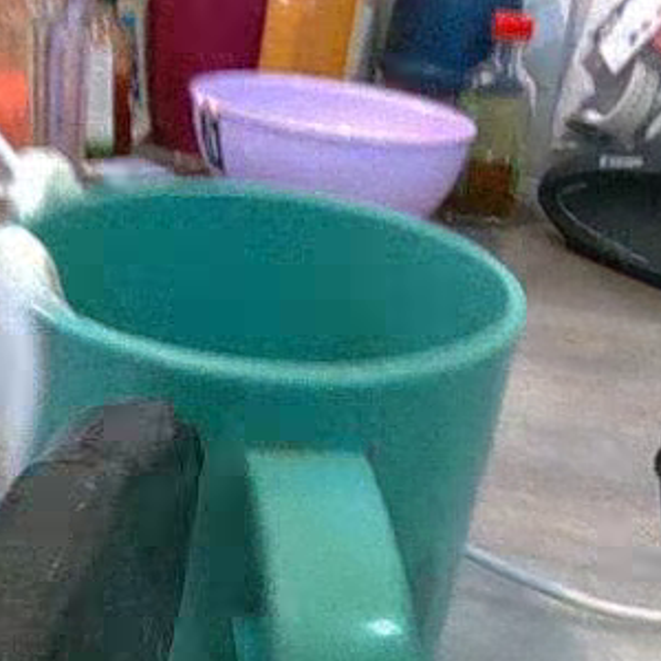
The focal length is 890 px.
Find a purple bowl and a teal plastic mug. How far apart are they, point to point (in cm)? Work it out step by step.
Purple bowl: pixel (388, 148), depth ≈ 40.0 cm
Teal plastic mug: pixel (217, 309), depth ≈ 17.7 cm
Difference in the image plane ≈ 10.8 cm
Depth difference = 40.0 - 17.7 = 22.3 cm
Total distance = √(difference in the image plane² + depth difference²) = √(10.8² + 22.3²) = 24.8 cm
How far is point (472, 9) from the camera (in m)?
0.50
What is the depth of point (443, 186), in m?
0.44
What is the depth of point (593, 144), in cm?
50.8
